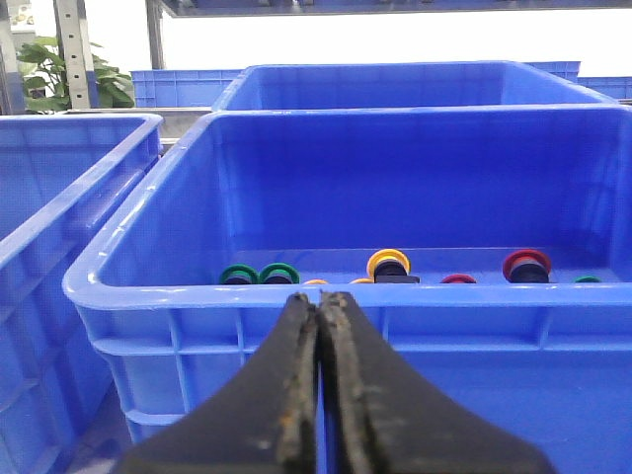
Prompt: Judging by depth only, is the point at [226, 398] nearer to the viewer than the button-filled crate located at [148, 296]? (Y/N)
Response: Y

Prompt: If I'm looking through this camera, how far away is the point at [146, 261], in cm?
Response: 29.0

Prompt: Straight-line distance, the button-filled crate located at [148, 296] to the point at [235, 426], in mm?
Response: 157

